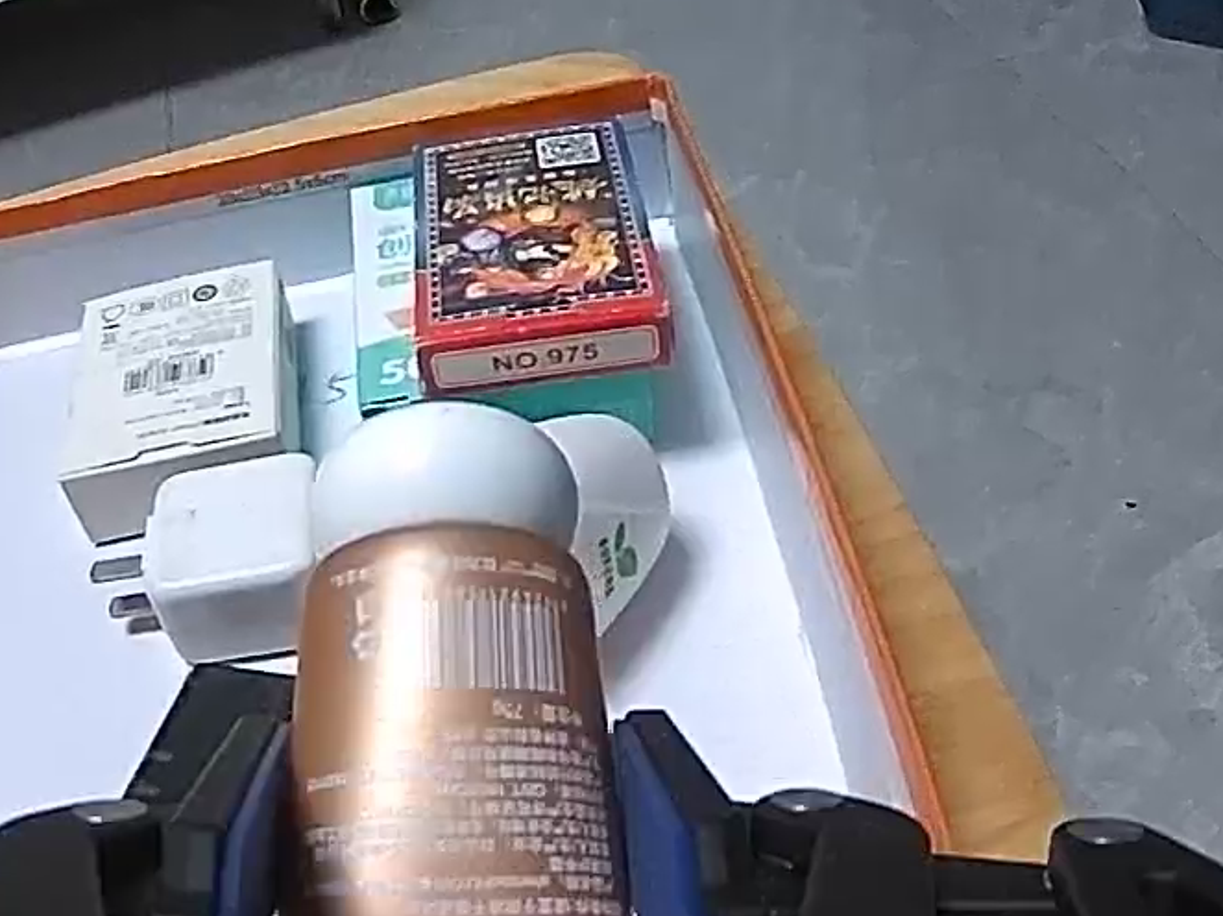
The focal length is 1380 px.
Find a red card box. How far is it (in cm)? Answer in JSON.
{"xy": [547, 270], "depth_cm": 31.8}
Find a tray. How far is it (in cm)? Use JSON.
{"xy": [778, 418], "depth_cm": 28.9}
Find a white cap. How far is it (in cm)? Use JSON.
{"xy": [444, 475], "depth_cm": 14.5}
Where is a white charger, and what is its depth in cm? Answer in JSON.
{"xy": [224, 556], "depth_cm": 29.8}
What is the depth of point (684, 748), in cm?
12.7
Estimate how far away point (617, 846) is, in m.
0.124
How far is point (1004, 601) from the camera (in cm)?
74.3
